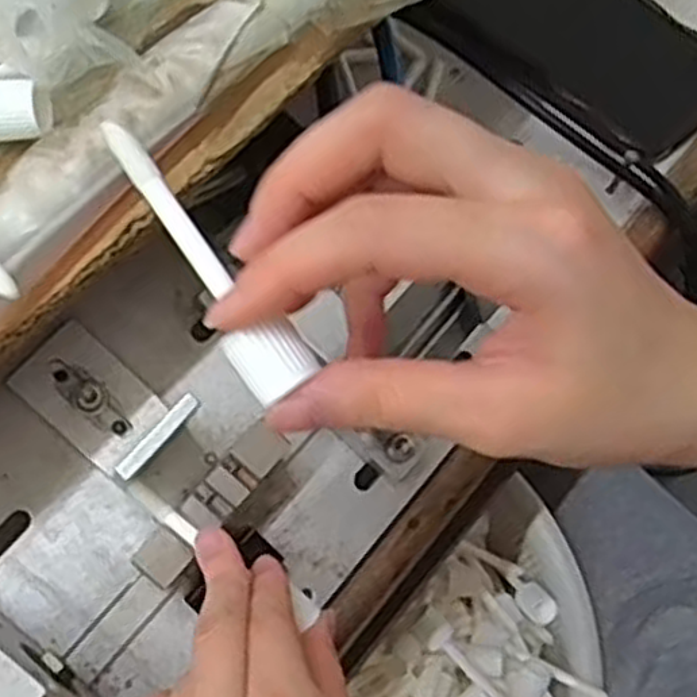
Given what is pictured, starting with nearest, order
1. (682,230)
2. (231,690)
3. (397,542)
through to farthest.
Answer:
(231,690) → (397,542) → (682,230)

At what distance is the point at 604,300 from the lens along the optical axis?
21.1 cm

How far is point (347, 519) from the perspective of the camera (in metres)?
0.38

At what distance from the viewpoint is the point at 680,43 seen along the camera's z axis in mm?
494

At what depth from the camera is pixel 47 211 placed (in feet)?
0.93

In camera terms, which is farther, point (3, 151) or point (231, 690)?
point (3, 151)

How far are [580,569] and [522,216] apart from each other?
1.323ft

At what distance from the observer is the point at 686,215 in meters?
0.45

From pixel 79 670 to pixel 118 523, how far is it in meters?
0.06

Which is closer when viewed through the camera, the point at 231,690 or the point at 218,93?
the point at 231,690

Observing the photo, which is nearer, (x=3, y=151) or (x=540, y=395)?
(x=540, y=395)

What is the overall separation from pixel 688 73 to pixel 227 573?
35.2 cm

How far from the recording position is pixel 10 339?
0.28m

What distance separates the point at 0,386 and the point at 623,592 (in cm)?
37.8

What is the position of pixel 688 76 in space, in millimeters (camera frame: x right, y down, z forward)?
(175, -140, 487)

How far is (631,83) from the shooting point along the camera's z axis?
485 mm

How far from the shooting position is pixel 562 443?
227mm

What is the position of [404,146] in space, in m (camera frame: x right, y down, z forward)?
(0.013, -0.046, 0.217)

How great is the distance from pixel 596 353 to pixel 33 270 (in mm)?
168

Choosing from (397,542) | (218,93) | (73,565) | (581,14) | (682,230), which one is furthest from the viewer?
(581,14)

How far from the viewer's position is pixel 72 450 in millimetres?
354

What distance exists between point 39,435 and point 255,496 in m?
0.09

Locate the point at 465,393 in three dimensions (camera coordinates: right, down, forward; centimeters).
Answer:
(2.8, 1.1, 22.3)
